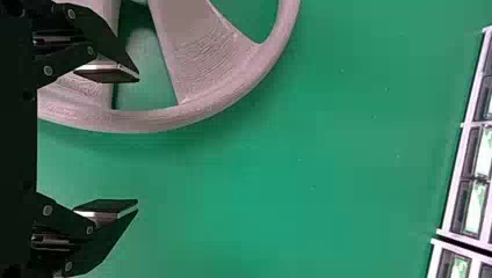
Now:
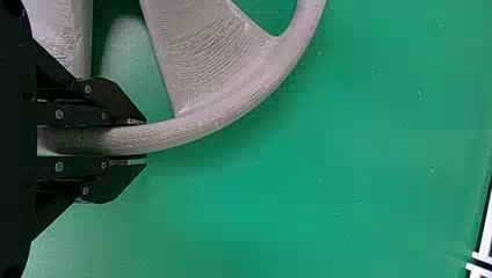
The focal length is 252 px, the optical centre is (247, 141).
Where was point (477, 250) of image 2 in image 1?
[440, 227]
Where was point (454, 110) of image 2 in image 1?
[418, 106]
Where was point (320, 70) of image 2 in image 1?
[297, 70]
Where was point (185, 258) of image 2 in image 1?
[186, 219]
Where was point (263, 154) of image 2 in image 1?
[250, 138]
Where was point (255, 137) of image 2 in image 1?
[243, 124]
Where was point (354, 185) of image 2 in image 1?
[328, 167]
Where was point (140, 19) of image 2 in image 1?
[153, 31]
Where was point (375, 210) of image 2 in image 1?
[347, 188]
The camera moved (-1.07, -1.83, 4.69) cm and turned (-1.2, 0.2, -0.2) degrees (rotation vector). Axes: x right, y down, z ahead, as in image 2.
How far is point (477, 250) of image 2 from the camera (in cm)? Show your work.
In image 1: (440, 227)
Lens distortion: small
Without the rotation = (440, 227) rotated by (1.2, -0.2, 0.2) degrees = (437, 222)
Parallax in x = 437 − 477 = -40 px
Pixels from centre = 437 − 247 = 190 px
Depth = (focal length × move right − pixels from centre × move ahead) ÷ parallax = (252 × (-1.07) − 190 × 4.69) ÷ (-40) = (-269.64 − 891.1) ÷ (-40) = -1160.74 ÷ (-40) = 29.0 cm
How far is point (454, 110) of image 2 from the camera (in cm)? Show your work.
In image 1: (418, 106)
Lens distortion: small
Without the rotation = (418, 106) rotated by (1.2, -0.2, 0.2) degrees = (417, 101)
Parallax in x = 417 − 454 = -37 px
Pixels from centre = 417 − 247 = 170 px
Depth = (focal length × move right − pixels from centre × move ahead) ÷ parallax = (252 × (-1.07) − 170 × 4.69) ÷ (-37) = (-269.64 − 797.3) ÷ (-37) = -1066.94 ÷ (-37) = 28.8 cm
